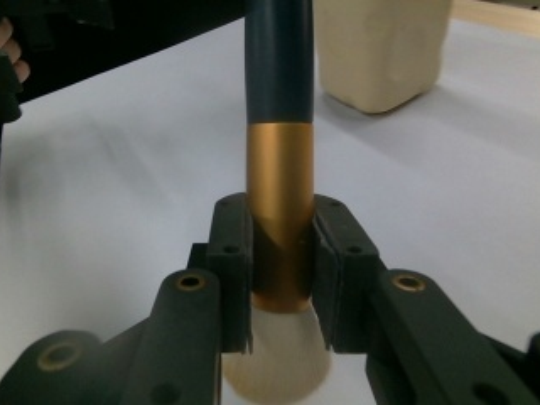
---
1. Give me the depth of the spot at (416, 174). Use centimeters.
25cm
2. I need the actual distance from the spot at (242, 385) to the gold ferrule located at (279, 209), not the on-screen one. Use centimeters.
4cm
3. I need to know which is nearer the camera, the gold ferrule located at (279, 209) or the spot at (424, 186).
The gold ferrule located at (279, 209)
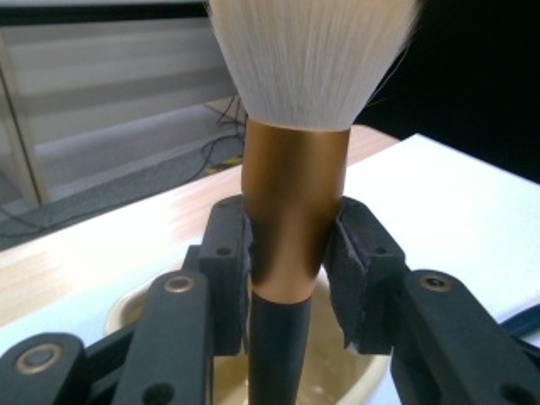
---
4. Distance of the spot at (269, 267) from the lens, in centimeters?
9cm
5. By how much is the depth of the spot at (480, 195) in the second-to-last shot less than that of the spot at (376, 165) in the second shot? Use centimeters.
24cm
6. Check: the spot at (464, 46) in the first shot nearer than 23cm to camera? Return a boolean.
False
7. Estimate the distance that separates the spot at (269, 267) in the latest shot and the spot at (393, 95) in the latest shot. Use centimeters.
110cm
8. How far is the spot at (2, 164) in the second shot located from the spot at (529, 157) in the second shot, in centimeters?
152cm
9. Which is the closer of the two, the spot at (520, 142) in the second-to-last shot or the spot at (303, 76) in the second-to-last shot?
The spot at (303, 76) in the second-to-last shot
